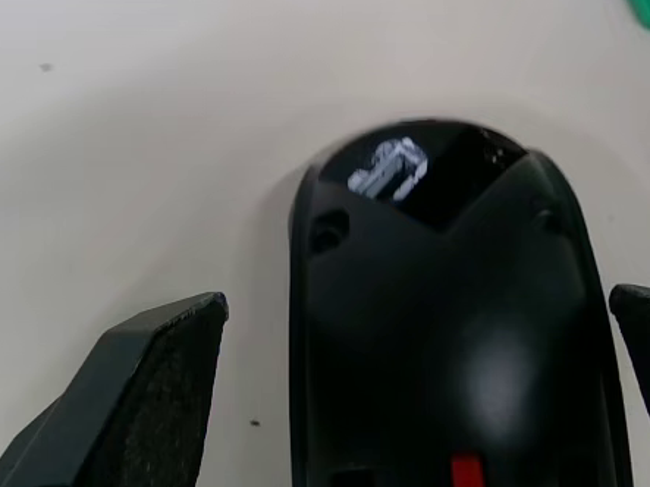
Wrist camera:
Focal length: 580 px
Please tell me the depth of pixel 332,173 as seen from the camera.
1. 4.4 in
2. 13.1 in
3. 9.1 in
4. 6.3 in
1

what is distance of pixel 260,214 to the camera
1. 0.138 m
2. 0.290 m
1

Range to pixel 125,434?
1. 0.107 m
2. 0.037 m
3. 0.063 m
3

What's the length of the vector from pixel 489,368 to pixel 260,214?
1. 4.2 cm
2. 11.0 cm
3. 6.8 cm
3

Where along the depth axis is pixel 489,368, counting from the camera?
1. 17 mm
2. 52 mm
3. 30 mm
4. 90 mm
4

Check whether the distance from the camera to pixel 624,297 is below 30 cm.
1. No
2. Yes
2

